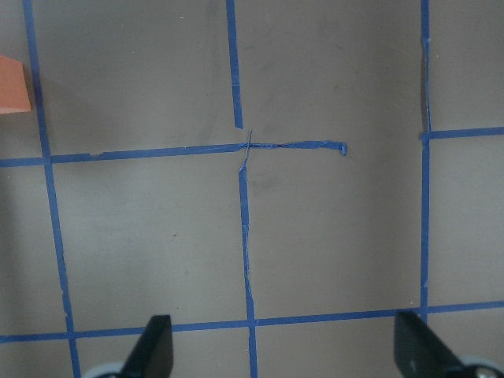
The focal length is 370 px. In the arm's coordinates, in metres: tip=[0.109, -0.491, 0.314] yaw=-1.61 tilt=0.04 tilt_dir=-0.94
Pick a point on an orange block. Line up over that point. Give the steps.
Orange block: at (14, 101)
Where the gripper would land: (257, 216)
Offset right in the picture: about -0.274 m
Offset up in the picture: about 0.145 m
Picture right, in the arm's axes = (cos(yaw), sin(yaw)) = (cos(-1.61), sin(-1.61)) = (-0.039, -0.999)
Picture up, in the arm's axes = (-sin(yaw), cos(yaw)) = (0.999, -0.039)
Move = offset right * picture right + offset up * picture up = -0.274 * (-0.039, -0.999) + 0.145 * (0.999, -0.039) = (0.156, 0.268) m
New position = tip + move = (0.109, -0.491) + (0.156, 0.268) = (0.265, -0.223) m
Length of the move = sqrt(0.156^2 + 0.268^2) = 0.310 m
Lined up before moving (within 0.02 m)? 0.310 >= 0.02, so no
